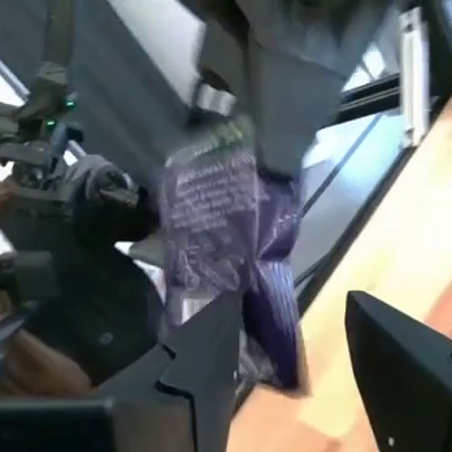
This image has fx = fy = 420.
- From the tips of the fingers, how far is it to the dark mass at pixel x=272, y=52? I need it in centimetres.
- 7.3 centimetres
